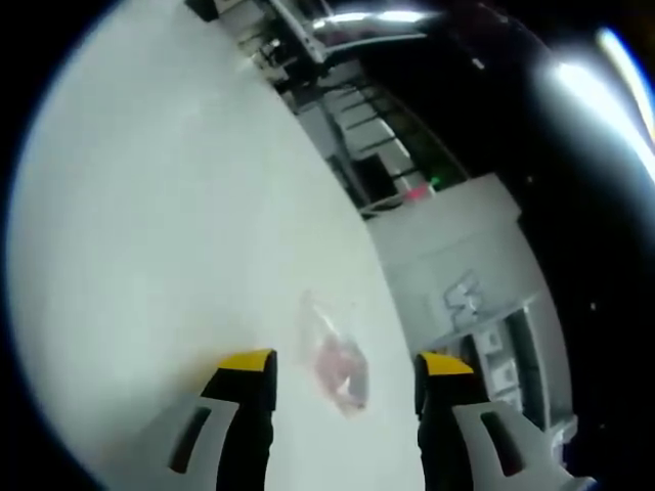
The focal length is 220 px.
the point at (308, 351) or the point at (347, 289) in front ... The point at (308, 351).
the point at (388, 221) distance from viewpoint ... 2.78 metres.
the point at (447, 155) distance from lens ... 3.26 metres.
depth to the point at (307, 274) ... 0.25 metres.
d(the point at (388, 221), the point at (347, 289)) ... 2.53 metres.
